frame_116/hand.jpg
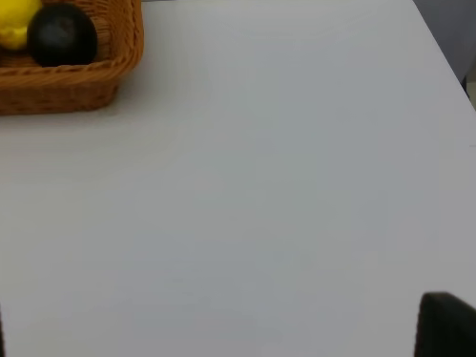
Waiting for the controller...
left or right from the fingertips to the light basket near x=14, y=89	Left.
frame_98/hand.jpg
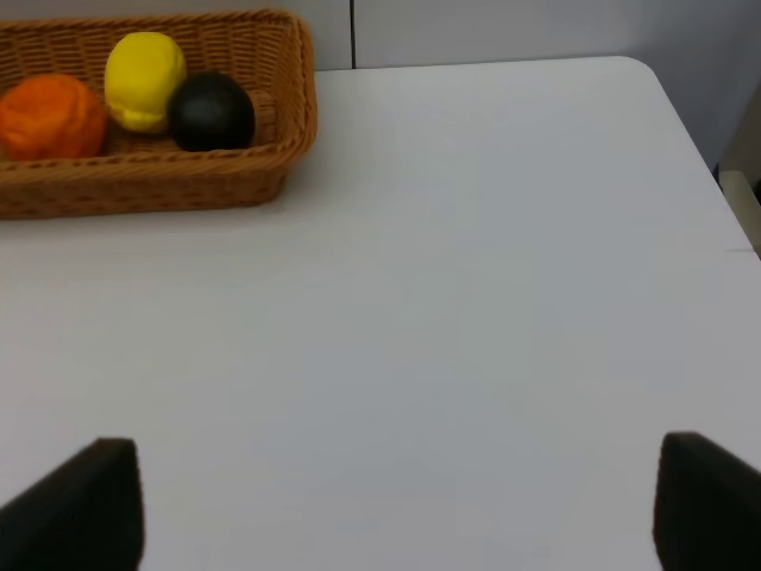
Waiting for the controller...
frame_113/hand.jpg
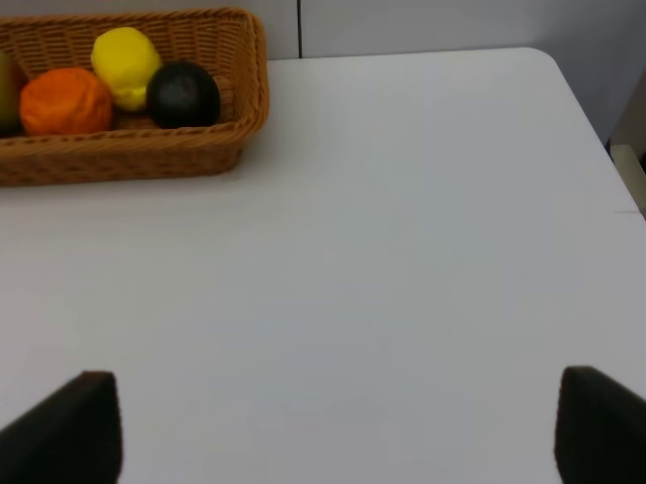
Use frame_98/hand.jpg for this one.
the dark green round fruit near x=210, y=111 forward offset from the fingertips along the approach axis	42.3 cm.
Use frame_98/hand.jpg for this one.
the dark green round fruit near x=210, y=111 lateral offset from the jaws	Left by 12.3 cm.
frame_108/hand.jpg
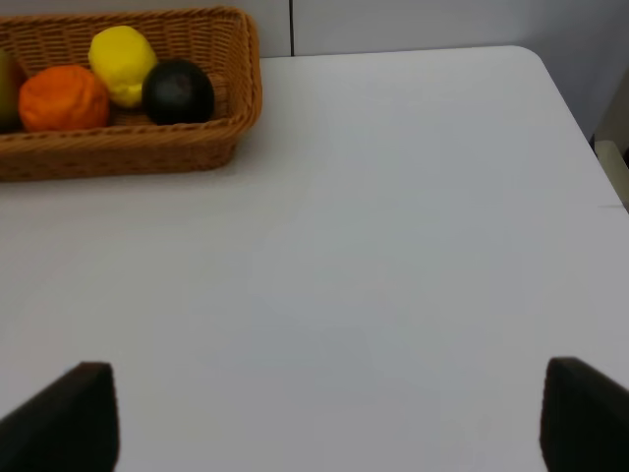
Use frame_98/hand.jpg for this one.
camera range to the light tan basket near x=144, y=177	46.9 cm.
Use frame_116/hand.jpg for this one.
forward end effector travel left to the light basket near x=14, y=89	36.8 cm.
